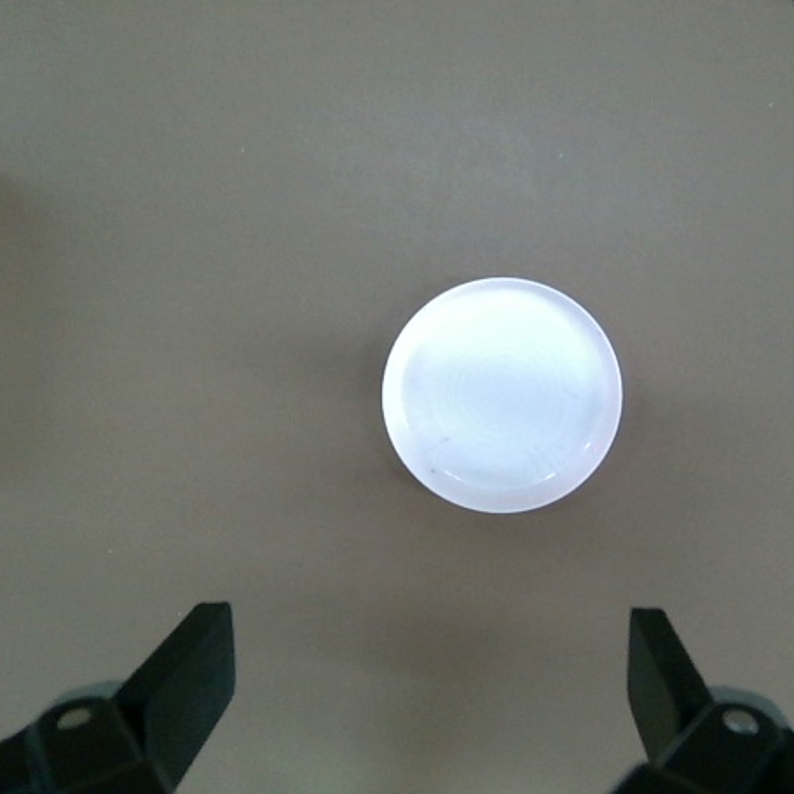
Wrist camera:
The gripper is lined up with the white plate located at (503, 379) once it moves 3.1 cm to the right and 1.5 cm up.
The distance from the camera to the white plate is 53.4 cm.
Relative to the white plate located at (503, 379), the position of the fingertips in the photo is lower.
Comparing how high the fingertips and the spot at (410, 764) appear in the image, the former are higher.
